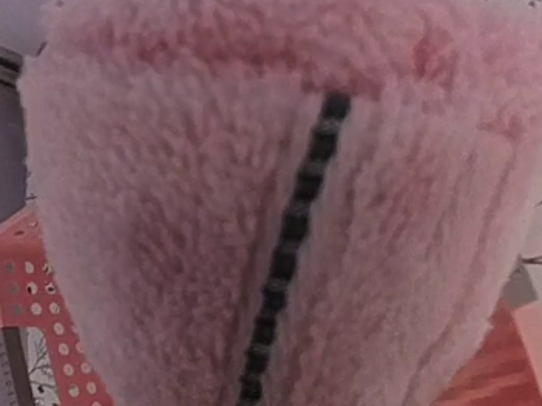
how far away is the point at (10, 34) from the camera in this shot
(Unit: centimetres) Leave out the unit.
44.2
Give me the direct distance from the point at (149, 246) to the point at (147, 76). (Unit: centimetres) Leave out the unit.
1.6
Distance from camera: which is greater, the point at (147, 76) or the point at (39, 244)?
point at (39, 244)
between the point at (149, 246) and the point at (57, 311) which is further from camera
point at (57, 311)
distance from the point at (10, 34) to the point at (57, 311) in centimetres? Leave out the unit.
27.8
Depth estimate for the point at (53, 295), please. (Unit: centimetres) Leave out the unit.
33.4
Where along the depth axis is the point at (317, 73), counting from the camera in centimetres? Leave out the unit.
4.6
